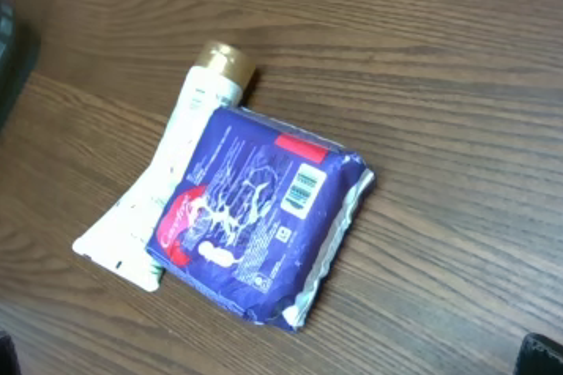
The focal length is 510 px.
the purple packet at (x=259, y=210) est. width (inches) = 4.8
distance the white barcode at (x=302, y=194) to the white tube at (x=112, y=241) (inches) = 6.9
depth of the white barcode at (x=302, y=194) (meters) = 0.331
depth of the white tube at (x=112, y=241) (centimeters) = 41.5
